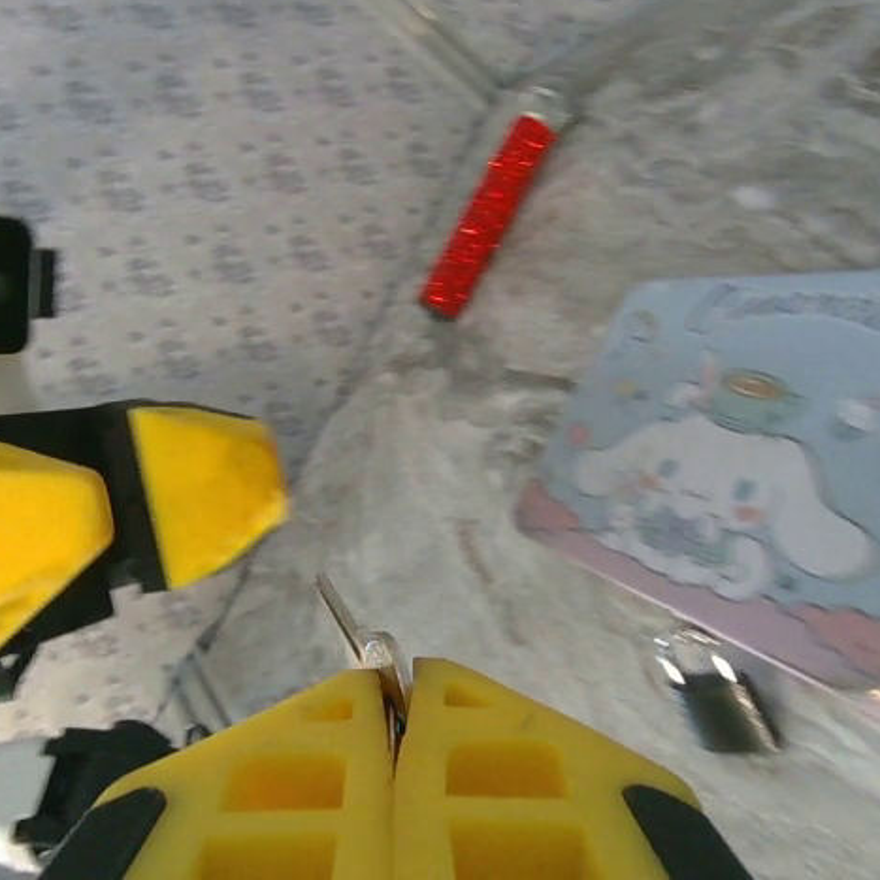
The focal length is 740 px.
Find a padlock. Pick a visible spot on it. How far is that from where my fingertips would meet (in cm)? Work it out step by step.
Where the fingertips would meet: pixel (393, 707), depth ≈ 9.3 cm
Padlock: pixel (724, 705), depth ≈ 26.8 cm
Forward = object depth - fingertip depth = 26.8 - 9.3 = 17.5 cm
Right of the fingertips ≈ 12.3 cm
Down from the fingertips ≈ 6.6 cm
Total distance = sqrt(forward^2 + right^2 + down^2) = sqrt(17.5^2 + 12.3^2 + 6.6^2) = 22.4 cm
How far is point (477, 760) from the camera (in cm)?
7.2
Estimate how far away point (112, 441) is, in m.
0.18
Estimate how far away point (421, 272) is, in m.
0.77
